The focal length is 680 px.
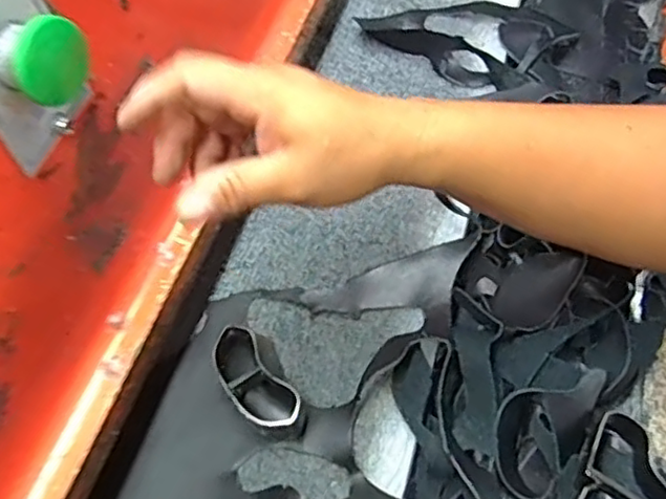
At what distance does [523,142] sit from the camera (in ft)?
1.12

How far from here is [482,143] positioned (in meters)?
0.34

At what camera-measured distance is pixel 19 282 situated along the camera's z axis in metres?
0.35

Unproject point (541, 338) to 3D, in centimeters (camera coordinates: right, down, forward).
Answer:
(14.5, 6.1, 46.1)

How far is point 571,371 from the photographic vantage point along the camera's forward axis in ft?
1.49

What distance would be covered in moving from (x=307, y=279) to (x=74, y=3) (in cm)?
25.4

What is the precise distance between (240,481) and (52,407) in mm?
123

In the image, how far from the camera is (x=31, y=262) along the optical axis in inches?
14.05

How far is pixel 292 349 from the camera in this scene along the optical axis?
0.49 metres

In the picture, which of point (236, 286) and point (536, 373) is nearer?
point (536, 373)

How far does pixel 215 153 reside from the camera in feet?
1.23

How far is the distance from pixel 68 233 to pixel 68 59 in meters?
0.10

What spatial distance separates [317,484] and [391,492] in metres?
0.05

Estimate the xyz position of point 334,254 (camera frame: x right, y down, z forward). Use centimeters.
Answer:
(0.2, 0.3, 53.3)

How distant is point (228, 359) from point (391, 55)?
0.34m

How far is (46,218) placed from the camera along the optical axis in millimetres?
361

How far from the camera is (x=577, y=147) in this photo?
0.34 meters

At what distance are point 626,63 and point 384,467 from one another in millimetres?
446

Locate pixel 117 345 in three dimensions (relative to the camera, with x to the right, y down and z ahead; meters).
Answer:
(-0.127, 0.057, 0.428)
